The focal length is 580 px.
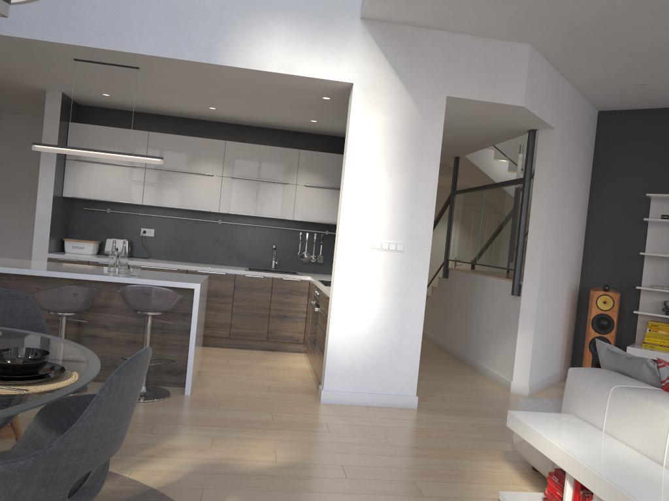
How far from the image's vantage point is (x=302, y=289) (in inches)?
247

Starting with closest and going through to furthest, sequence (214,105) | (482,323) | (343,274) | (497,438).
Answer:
(497,438) → (343,274) → (214,105) → (482,323)

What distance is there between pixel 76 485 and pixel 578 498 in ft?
6.45

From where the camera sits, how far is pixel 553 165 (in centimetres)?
541

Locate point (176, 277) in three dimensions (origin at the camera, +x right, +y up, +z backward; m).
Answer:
(-1.28, -0.22, -4.69)

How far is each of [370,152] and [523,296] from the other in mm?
2150

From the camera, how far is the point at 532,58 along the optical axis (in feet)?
15.5

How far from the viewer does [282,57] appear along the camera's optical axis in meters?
4.39

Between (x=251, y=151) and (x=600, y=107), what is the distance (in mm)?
3854

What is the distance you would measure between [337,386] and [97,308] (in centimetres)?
195

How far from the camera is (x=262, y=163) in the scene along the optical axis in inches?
254

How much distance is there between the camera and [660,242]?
6.04m

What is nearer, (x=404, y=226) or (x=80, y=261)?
(x=404, y=226)

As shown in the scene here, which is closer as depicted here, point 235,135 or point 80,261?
point 80,261

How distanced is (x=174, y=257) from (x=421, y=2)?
401 cm

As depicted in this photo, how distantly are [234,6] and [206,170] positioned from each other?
235 cm

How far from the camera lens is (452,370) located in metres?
6.23

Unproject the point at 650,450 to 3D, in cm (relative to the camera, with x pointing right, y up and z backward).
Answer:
(133, -84, -244)

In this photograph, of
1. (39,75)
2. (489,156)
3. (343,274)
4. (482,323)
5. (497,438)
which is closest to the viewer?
(497,438)

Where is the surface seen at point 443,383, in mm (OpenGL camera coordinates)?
(1049, -1282, -5588)

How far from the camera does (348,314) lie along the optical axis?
178 inches

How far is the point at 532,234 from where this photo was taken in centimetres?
544

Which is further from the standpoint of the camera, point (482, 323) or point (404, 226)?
point (482, 323)
